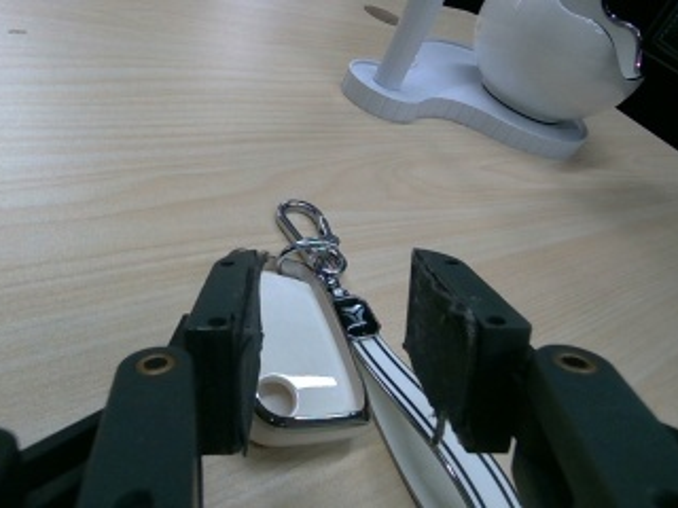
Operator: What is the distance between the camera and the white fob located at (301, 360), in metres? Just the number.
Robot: 0.141
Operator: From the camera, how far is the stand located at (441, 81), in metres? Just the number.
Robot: 0.365
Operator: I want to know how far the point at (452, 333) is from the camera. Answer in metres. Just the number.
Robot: 0.082
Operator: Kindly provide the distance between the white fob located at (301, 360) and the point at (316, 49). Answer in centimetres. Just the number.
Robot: 29.2
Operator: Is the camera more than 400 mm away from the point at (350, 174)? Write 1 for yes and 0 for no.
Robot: 0
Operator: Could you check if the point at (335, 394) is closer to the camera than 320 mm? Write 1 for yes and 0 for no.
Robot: 1
